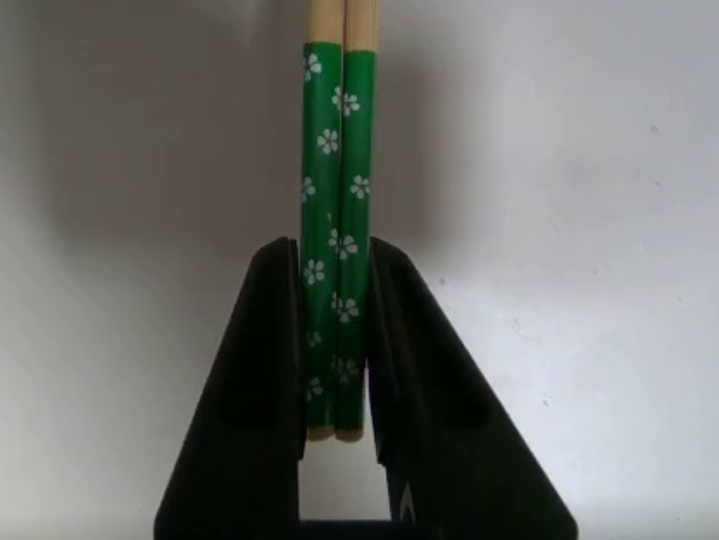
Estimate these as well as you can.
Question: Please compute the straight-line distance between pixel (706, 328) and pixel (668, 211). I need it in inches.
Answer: 1.6

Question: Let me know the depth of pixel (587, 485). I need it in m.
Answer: 0.194

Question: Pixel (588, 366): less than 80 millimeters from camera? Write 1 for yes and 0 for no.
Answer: 0

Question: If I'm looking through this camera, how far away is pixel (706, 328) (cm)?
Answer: 17.6

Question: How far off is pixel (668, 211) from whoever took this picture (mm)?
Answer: 160

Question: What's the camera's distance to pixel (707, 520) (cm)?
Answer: 20.4

